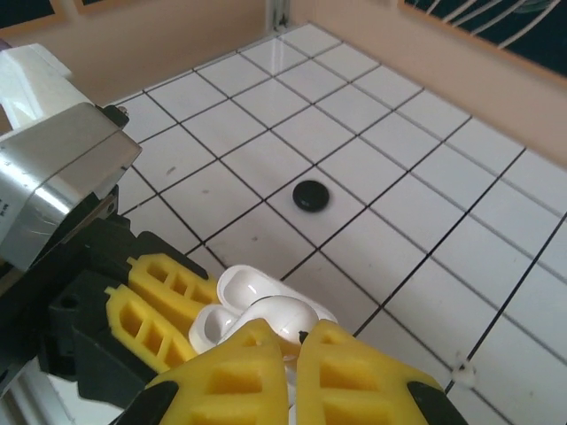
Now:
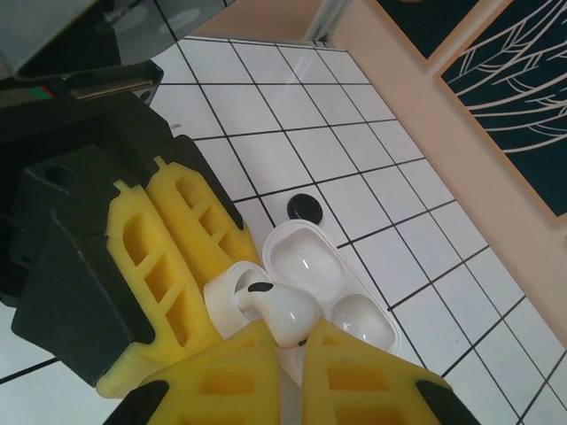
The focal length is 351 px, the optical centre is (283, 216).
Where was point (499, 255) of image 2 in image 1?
[541, 153]
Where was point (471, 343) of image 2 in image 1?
[532, 257]
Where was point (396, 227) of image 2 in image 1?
[412, 172]
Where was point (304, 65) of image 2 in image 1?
[271, 58]
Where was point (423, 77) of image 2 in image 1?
[388, 11]
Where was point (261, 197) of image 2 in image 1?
[267, 200]
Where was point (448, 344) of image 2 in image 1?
[505, 267]
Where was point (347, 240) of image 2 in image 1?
[363, 206]
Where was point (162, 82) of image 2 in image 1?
[147, 137]
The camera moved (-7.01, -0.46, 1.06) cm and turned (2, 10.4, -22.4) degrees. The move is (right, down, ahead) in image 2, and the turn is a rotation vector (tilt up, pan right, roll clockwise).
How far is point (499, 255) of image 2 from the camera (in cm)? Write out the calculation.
Match in image 1: (541, 153)
Lens distortion: small
Without the rotation = (541, 153) rotated by (-2, -10.4, 22.4) degrees = (456, 252)
Shift in x = 456 - 499 = -43 px
Pixels from centre = 456 - 283 = 173 px
Depth = (focal length * move right - pixels from centre * move ahead) / shift = (351 * (-7.01) - 173 * 1.06) / (-43) = (-2460.51 - 183.38) / (-43) = -2643.89 / (-43) = 61.5 cm
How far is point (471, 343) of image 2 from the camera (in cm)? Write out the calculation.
Match in image 1: (532, 257)
Lens distortion: small
Without the rotation = (532, 257) rotated by (-2, -10.4, 22.4) degrees = (417, 337)
Shift in x = 417 - 471 = -54 px
Pixels from centre = 417 - 283 = 134 px
Depth = (focal length * move right - pixels from centre * move ahead) / shift = (351 * (-7.01) - 134 * 1.06) / (-54) = (-2460.51 - 142.04) / (-54) = -2602.55 / (-54) = 48.2 cm
